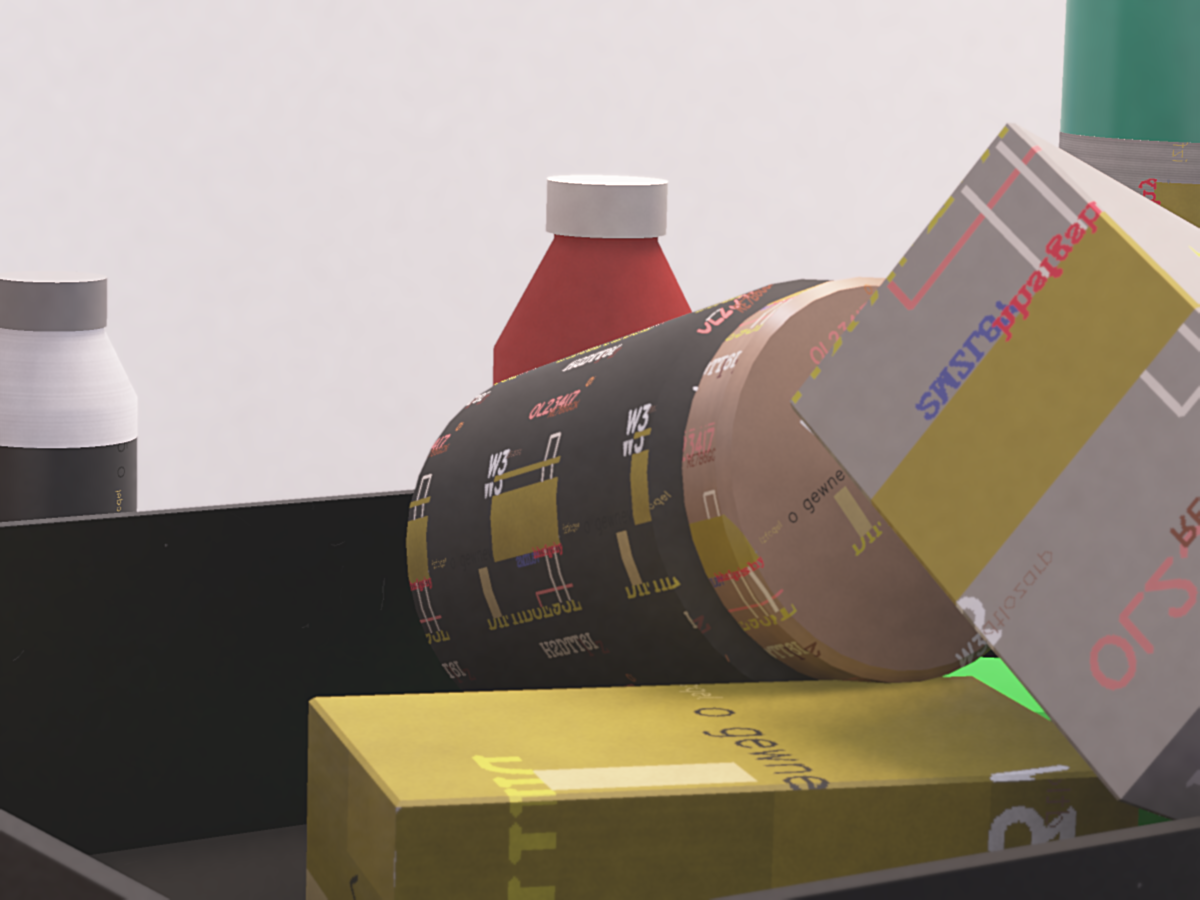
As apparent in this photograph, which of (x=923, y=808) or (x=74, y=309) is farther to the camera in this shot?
(x=74, y=309)

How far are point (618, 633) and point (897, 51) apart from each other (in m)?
3.734

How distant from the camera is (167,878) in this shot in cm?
69.5

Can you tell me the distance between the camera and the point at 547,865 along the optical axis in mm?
520

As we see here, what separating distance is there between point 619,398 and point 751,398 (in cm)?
3.7

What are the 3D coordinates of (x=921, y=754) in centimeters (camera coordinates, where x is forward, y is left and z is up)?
(55.2, -5.3, -5.0)

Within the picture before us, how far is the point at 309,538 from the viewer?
731mm

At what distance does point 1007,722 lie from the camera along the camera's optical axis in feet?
1.890

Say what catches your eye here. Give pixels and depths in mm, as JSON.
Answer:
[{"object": "jar", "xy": [670, 520], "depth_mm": 604}]

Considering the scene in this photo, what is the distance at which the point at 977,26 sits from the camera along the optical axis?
4224 millimetres

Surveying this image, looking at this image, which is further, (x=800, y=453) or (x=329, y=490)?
(x=329, y=490)

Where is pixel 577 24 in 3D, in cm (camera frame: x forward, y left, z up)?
(462.2, 3.1, 58.4)

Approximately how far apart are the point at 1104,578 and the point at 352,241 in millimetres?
4440

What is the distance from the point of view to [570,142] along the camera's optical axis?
465.1cm

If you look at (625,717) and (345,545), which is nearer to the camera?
(625,717)

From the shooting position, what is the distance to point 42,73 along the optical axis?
5.300m

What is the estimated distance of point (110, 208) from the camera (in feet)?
17.175

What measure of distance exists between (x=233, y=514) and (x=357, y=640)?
0.143 ft
